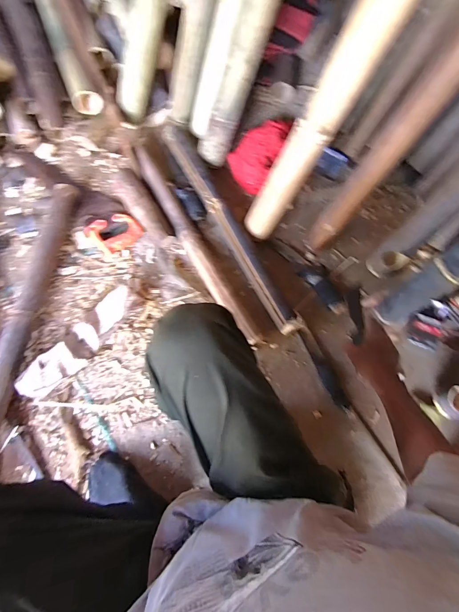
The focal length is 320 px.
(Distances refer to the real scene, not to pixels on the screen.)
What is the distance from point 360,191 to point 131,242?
22.59 inches

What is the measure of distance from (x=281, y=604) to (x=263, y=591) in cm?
2.5

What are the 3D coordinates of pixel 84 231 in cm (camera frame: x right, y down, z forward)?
(-38.9, -20.0, 85.9)

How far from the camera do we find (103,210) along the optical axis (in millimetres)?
897

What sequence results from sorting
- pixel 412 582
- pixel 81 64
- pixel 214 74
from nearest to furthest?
pixel 412 582 → pixel 214 74 → pixel 81 64

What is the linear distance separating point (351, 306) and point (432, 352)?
0.770 feet

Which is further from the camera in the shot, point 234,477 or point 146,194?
point 146,194

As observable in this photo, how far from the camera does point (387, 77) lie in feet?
2.573

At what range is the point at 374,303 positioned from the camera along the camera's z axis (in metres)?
0.794

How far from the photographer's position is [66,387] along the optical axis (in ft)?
2.506

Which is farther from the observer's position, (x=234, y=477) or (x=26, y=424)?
(x=26, y=424)

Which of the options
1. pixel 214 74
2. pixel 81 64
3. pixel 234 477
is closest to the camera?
pixel 234 477

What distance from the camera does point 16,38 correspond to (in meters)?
0.923

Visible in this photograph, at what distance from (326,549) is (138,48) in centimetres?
101.1

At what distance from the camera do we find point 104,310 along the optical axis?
762 mm

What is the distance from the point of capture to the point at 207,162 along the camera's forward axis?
889 mm

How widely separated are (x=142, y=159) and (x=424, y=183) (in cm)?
75.4

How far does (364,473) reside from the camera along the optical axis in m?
0.684

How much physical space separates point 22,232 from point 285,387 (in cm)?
82.2

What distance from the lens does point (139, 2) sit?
722mm

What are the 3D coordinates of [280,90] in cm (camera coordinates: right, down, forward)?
(15.1, -63.9, 95.3)

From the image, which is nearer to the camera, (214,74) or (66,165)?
(214,74)

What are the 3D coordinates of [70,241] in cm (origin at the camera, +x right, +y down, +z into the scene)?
(-42.7, -17.3, 85.8)
